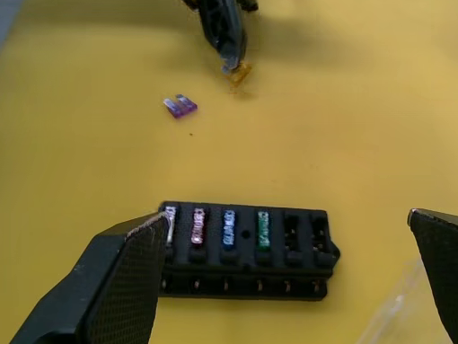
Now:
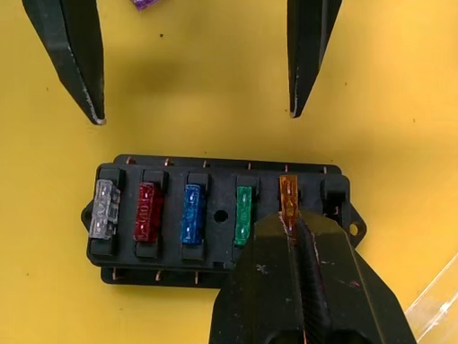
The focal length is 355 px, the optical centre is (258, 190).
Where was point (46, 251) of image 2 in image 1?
hidden
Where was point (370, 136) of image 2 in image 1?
[332, 192]
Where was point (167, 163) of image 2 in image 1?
[201, 208]
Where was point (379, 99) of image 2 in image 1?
[335, 170]
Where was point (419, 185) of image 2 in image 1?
[369, 221]
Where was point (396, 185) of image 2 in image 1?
[353, 221]
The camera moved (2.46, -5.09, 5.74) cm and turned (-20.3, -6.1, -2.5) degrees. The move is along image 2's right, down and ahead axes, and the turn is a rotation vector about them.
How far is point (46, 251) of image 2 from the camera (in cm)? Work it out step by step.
Same point in image 1: hidden, so can't triangulate
Estimated depth ≈ 13.3 cm
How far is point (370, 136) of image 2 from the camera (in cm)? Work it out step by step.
Same point in image 1: (332, 192)
Lens distortion: small
Without the rotation = (332, 192) rotated by (20.3, 6.1, 2.5) degrees = (382, 63)
Shift in y = 63 - 136 = -73 px
Pixels from centre = 63 - 190 = -127 px
Depth = (focal length * move down - pixels from centre * move ahead) / shift = (355 * (-5.09) - (-127) * 5.74) / (-73) = (-1806.95 - (-728.98)) / (-73) = -1077.97 / (-73) = 14.8 cm
